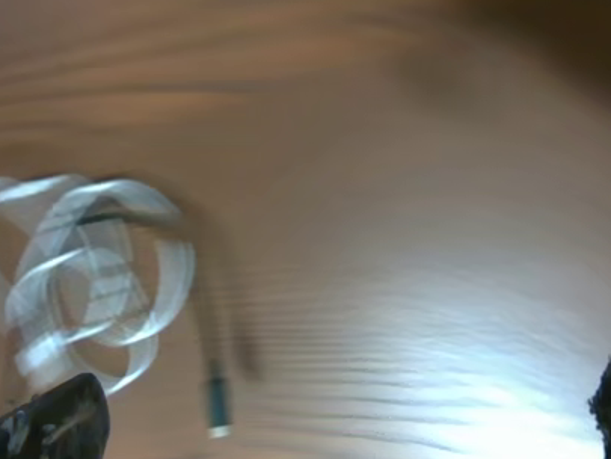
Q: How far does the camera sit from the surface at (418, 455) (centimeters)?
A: The distance from the camera to the surface at (418, 455) is 21 cm.
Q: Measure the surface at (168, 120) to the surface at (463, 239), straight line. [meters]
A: Between the surface at (168, 120) and the surface at (463, 239), the distance is 0.15 m.
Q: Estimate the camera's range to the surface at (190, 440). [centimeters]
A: From the lens, the surface at (190, 440) is about 27 cm away.
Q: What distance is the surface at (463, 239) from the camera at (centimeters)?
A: The surface at (463, 239) is at a depth of 19 cm.
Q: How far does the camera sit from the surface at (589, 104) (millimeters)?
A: The depth of the surface at (589, 104) is 163 mm.
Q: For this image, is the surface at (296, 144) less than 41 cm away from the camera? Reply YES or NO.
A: YES
